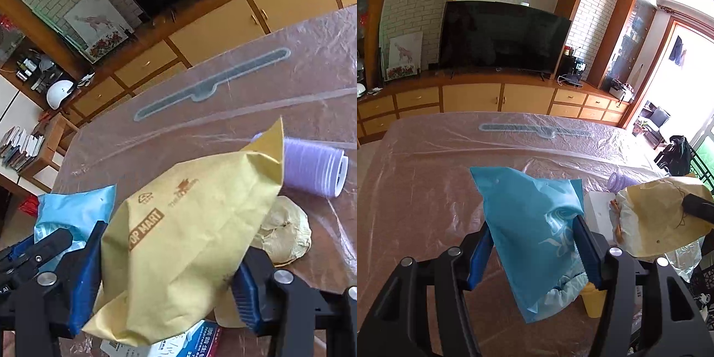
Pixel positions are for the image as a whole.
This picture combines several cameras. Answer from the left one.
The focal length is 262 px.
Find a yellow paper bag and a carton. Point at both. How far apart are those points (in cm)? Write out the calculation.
Yellow paper bag: at (190, 232), depth ≈ 7.7 cm
Carton: at (174, 353), depth ≈ 13.4 cm
Offset across the image ≈ 9.8 cm
Depth offset = 13.4 − 7.7 = 5.7 cm
Total distance = √(offset across the image² + depth offset²) = √(9.8² + 5.7²) = 11.3 cm
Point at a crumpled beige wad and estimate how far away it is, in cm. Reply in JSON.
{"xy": [289, 232], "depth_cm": 16.6}
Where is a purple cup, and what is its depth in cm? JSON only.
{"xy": [314, 171], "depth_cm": 16.4}
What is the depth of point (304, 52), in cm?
27.8
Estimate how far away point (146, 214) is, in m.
0.082
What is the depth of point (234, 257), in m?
0.080
